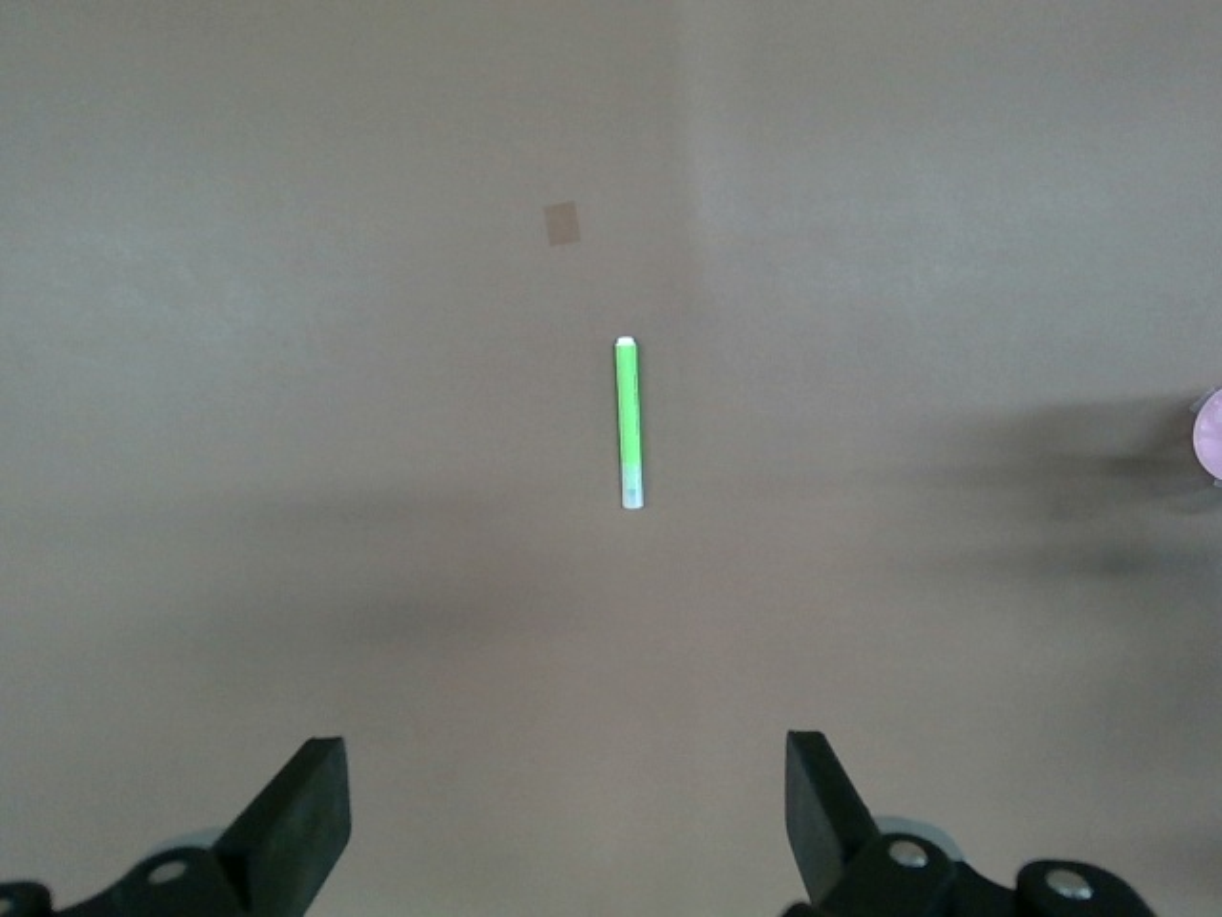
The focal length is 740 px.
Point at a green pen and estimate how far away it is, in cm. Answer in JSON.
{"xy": [625, 348], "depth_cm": 56.7}
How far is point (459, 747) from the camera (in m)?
0.625
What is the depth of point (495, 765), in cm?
62.6
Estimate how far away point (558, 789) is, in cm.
62.9
